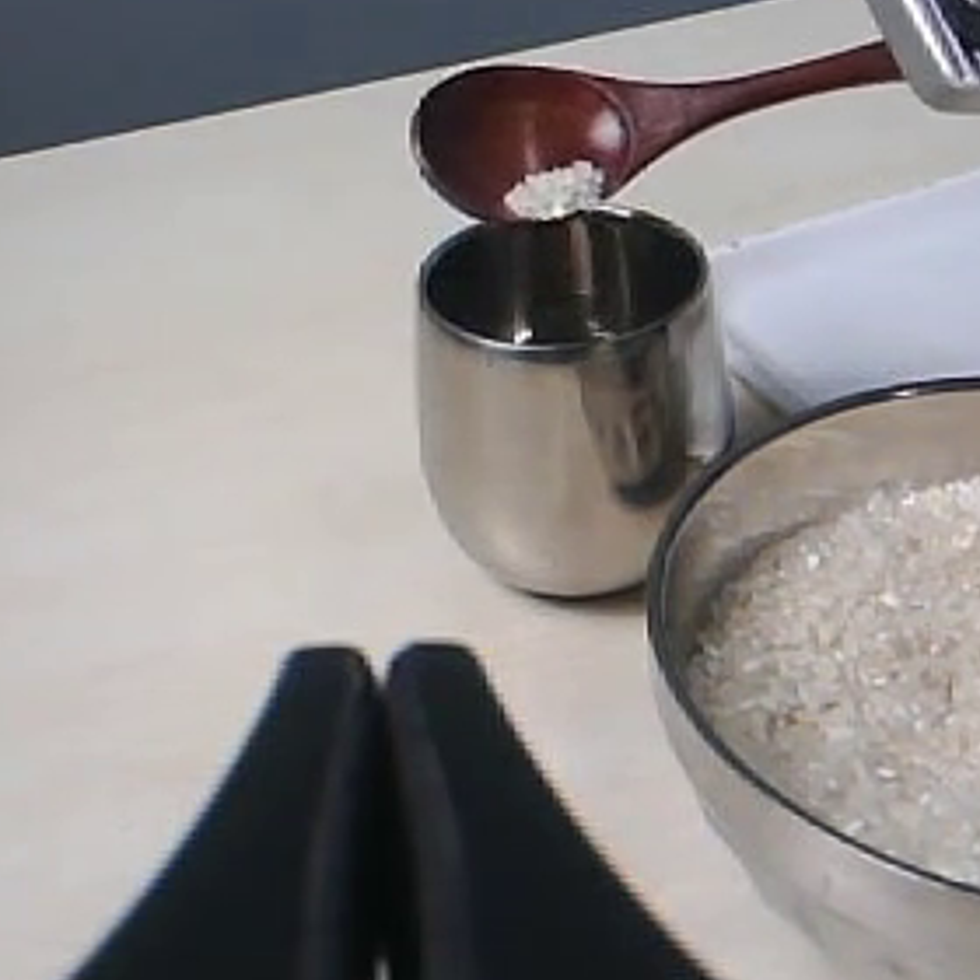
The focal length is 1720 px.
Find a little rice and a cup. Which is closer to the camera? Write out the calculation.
Little rice: pixel (554, 190), depth ≈ 43.9 cm
Cup: pixel (568, 411), depth ≈ 39.4 cm
Comparison: 39.4 < 43.9
Closer to the camera: cup
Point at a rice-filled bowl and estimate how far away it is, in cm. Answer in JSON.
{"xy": [894, 918], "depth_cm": 27.7}
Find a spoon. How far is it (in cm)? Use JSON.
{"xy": [593, 124], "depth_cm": 45.1}
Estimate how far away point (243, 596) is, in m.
0.45
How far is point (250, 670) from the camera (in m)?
0.42
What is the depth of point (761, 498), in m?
0.38
